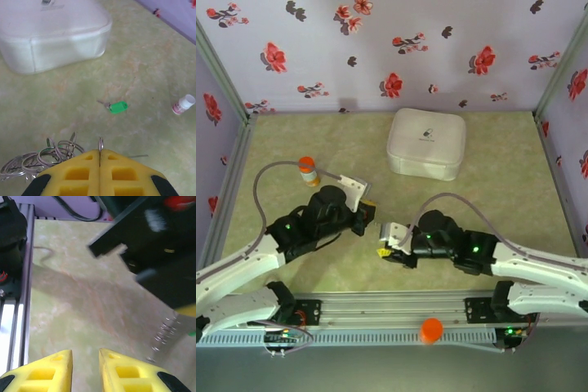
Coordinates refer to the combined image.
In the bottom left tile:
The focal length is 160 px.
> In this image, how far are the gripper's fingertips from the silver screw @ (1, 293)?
About 29.3 cm.
